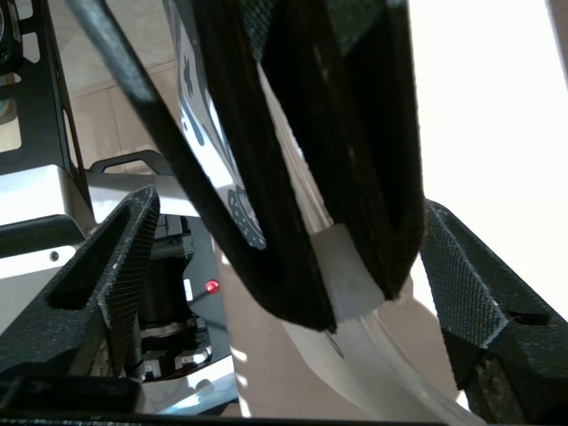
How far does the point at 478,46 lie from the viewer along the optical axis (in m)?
0.218

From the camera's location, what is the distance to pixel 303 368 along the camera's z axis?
0.686 feet

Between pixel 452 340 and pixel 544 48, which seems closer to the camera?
pixel 452 340

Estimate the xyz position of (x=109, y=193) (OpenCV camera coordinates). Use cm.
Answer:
(-37.6, -4.1, 78.8)

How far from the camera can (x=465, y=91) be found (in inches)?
8.55

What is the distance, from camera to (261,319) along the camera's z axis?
0.216m

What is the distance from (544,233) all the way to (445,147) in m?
0.066

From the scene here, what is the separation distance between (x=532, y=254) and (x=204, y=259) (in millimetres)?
681

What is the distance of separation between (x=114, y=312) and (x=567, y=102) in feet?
0.794

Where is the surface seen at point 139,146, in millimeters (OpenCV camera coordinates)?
(-428, -196, 1091)

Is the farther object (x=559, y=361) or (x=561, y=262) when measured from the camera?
(x=561, y=262)

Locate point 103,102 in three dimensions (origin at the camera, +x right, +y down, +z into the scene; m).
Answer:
(-0.552, -0.337, 1.121)

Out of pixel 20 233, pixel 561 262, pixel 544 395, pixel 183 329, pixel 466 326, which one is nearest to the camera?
pixel 544 395

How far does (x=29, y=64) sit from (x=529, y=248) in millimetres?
498

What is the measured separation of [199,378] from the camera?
78.2 centimetres

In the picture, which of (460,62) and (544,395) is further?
(460,62)

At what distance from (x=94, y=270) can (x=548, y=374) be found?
91mm

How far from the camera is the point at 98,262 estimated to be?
0.283 ft

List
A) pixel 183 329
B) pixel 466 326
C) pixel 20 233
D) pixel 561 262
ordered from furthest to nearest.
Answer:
pixel 183 329
pixel 20 233
pixel 561 262
pixel 466 326

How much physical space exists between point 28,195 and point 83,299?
38.5 centimetres

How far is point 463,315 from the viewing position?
0.302 ft

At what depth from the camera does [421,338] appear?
0.686 ft

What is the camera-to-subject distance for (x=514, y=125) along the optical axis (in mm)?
213
